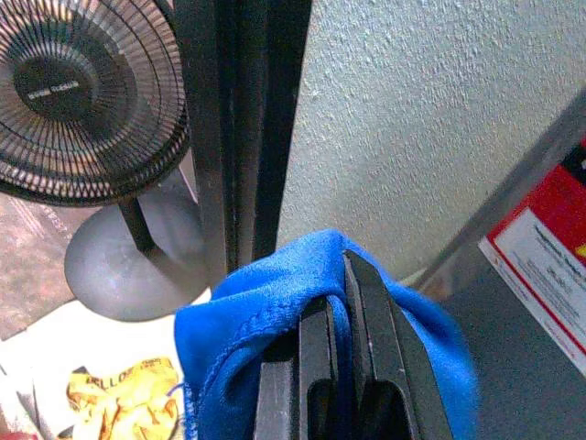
Q1. Estimate how far from the lens the spot at (x=87, y=187) is. No need to be exact.
A1. 54 cm

Q2. Tell me how far into the scene the spot at (x=86, y=56) sits, measured from the camera. No need to be exact.
A2. 44 cm

Q3. Depth estimate for the spot at (x=2, y=102), please. No need to be exact.
A3. 45 cm

Q4. Work out how far the spot at (x=21, y=275) is from the camera's viewpoint. No need to be exact.
A4. 80 cm

Q5. In three-dimensional space, how far apart are the spot at (x=86, y=56) and the spot at (x=87, y=187)? No need to be exact.
A5. 19 cm

Q6. Which object lies further away from the lens, the spot at (x=418, y=90) or the spot at (x=99, y=25)?
A6. the spot at (x=99, y=25)

Q7. Depth reading at the spot at (x=116, y=382)? No need to be exact.
A7. 67 cm

